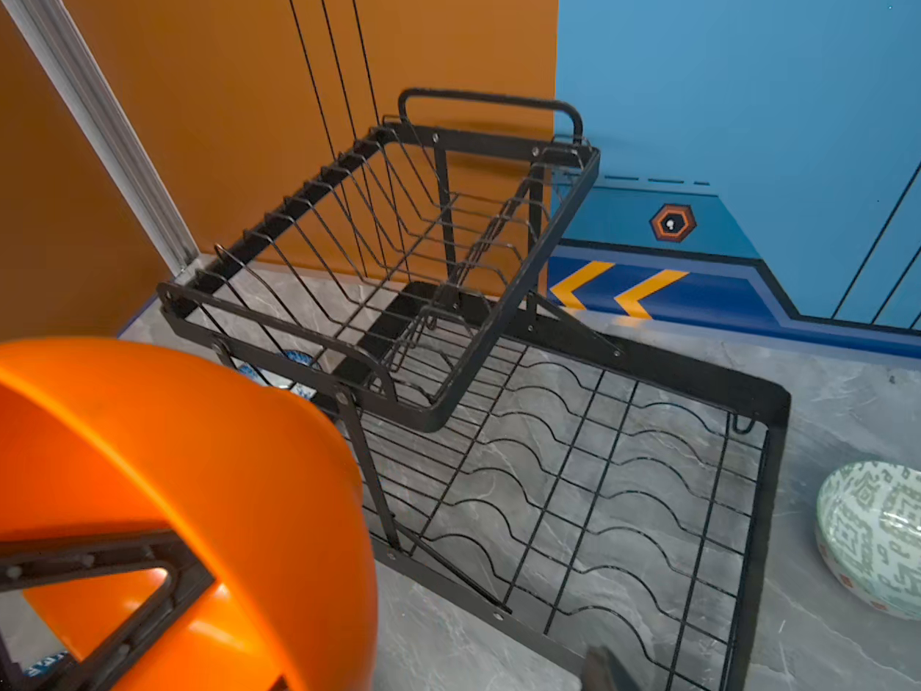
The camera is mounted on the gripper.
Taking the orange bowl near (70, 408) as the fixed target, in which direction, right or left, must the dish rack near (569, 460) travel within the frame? left
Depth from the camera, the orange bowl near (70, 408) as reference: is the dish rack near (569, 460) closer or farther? farther
